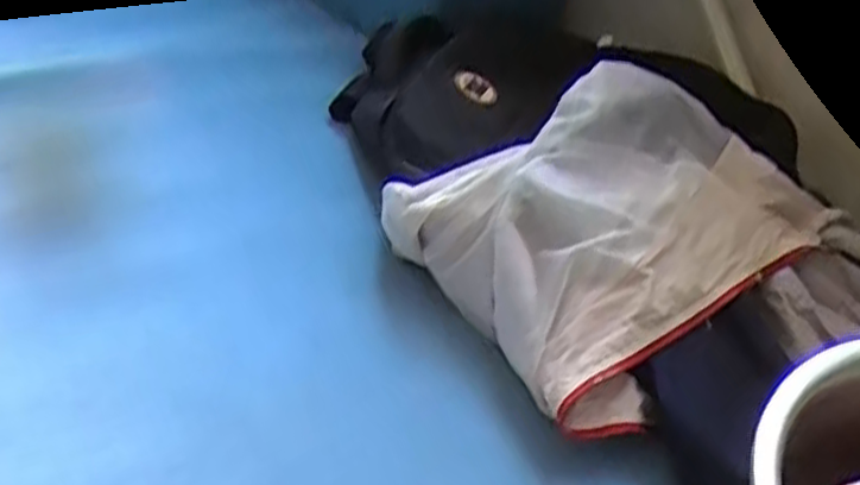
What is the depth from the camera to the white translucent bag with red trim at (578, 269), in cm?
83.1
